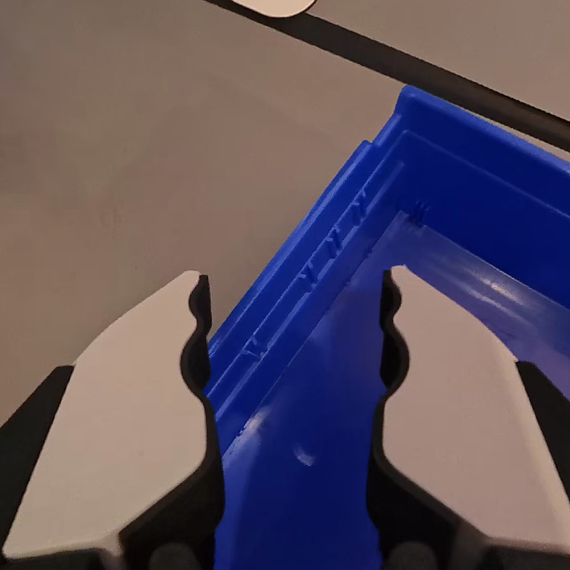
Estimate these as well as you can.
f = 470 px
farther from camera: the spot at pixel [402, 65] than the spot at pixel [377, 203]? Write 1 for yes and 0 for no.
1
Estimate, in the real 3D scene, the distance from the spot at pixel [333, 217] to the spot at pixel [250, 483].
6.5 inches.
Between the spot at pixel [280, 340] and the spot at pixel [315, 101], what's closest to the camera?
The spot at pixel [280, 340].
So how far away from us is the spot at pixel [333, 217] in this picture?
8.9 inches.
